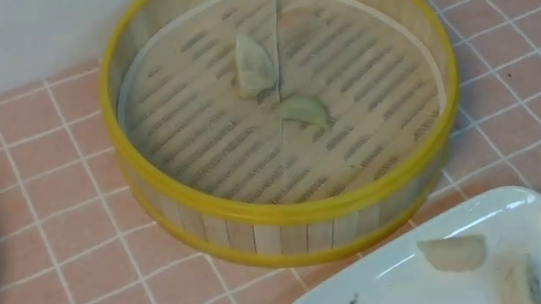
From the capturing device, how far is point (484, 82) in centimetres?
64.1

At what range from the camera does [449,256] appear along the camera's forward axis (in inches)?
20.97

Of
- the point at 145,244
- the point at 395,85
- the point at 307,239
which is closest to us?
the point at 307,239

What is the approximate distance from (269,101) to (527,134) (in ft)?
0.682

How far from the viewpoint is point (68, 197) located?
58.7 cm

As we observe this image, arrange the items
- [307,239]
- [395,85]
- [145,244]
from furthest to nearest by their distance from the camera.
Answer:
[395,85] → [145,244] → [307,239]

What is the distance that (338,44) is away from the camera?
2.070 feet

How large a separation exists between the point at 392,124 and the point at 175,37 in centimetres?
19.3

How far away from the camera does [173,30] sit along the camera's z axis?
2.113 ft

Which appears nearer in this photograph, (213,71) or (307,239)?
(307,239)

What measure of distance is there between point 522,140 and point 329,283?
210 mm

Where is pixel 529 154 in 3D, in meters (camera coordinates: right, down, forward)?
(0.203, 0.002, 0.596)

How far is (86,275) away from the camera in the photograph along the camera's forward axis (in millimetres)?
547

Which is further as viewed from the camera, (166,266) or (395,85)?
(395,85)

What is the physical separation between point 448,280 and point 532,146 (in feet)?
0.477

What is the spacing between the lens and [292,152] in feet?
1.871

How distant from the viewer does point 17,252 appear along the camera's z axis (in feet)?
1.840

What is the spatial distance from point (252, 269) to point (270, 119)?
0.385ft

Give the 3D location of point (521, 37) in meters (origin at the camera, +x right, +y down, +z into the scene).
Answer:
(0.220, -0.101, 0.670)

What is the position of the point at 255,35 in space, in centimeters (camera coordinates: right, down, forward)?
(-1.2, -9.5, 63.2)

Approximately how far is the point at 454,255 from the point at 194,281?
0.182m

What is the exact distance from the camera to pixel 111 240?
563mm

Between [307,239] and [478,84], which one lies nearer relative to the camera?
[307,239]
